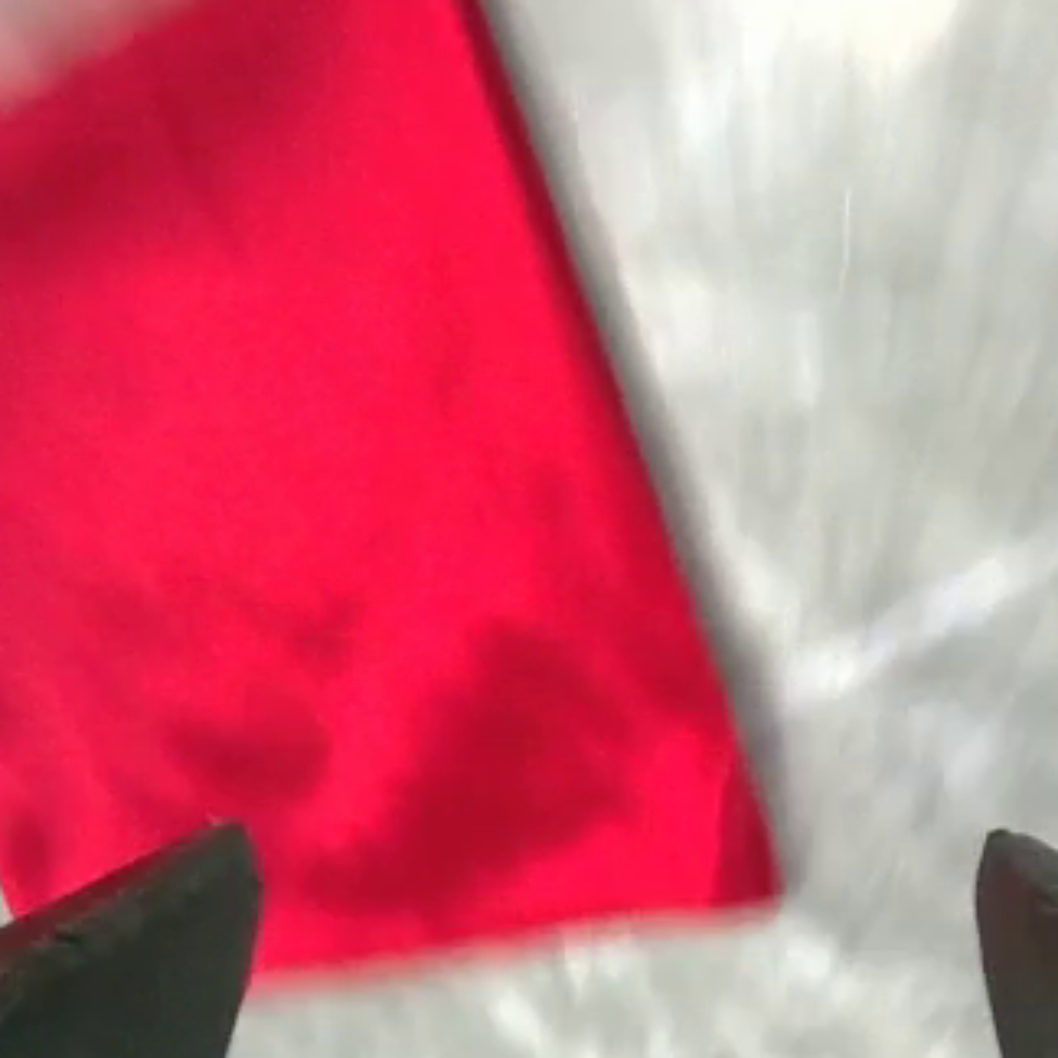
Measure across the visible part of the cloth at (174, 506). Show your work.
True span ≈ 22.1 cm
Edge pixels: (26, 98), (342, 967)
Apparent span = sqrt((342 - 26)^2 + (967 - 98)^2) = 925 px
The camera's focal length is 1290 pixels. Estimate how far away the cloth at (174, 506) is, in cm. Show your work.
Distance = focal length * true span / apparent span = 1290 * 22.1 / 925 = 30.8 cm
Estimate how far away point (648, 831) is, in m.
0.301
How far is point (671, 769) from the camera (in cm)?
29.3
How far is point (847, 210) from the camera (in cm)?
23.7
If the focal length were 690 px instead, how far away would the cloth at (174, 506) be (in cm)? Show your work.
Distance = focal length * true span / apparent span = 690 * 22.1 / 925 = 16.5 cm
